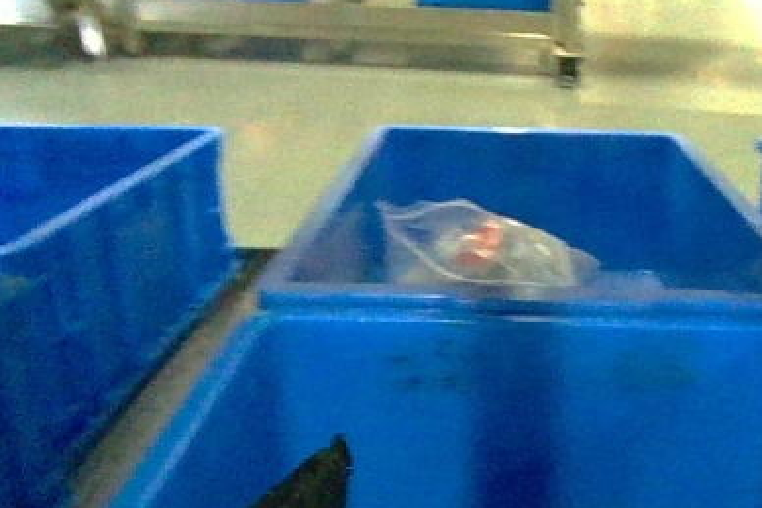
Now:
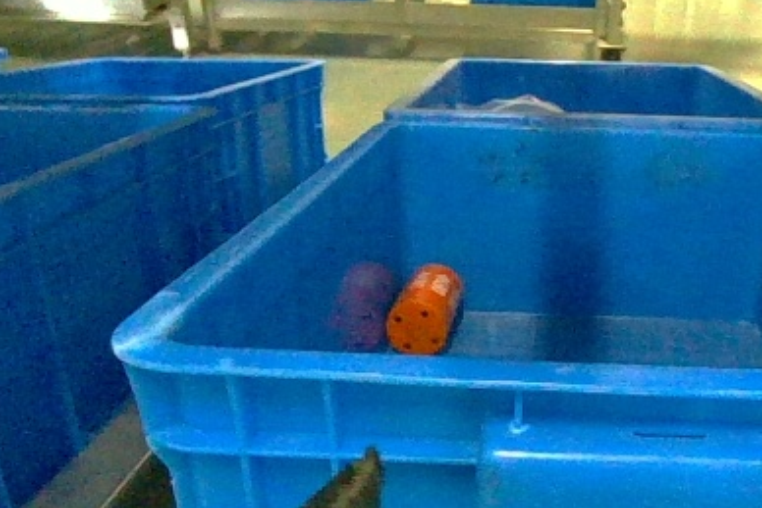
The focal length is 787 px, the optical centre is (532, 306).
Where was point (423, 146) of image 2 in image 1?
[310, 345]
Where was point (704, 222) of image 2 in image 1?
[687, 431]
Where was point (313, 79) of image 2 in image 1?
[205, 158]
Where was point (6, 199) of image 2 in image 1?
out of view
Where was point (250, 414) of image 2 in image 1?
out of view
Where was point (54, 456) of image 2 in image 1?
out of view
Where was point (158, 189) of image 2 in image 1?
out of view
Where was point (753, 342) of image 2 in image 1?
out of view
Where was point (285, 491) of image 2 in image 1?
out of view
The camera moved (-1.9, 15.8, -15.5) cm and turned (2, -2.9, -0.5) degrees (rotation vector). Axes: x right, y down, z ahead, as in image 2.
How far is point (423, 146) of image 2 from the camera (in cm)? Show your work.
In image 1: (310, 345)
Lens distortion: small
With the camera's turn undone = (310, 345) rotated by (-2, 2.9, 0.5) degrees = (352, 370)
Shift in y = 370 - 146 = 224 px
Pixels from centre = 370 - 306 = 64 px
Depth = (focal length · move down - pixels from centre · move ahead) / shift = (787 · 15.8 - 64 · (-15.5)) / 224 = (12434.6 - (-992)) / 224 = 13426.6 / 224 = 59.9 cm
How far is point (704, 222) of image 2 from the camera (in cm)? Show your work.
In image 1: (687, 431)
Lens distortion: small
With the camera's turn undone = (687, 431) rotated by (-2, 2.9, 0.5) degrees = (729, 462)
Shift in y = 462 - 222 = 240 px
Pixels from centre = 462 - 306 = 156 px
Depth = (focal length · move down - pixels from centre · move ahead) / shift = (787 · 15.8 - 156 · (-15.5)) / 240 = (12434.6 - (-2418)) / 240 = 14852.6 / 240 = 61.9 cm
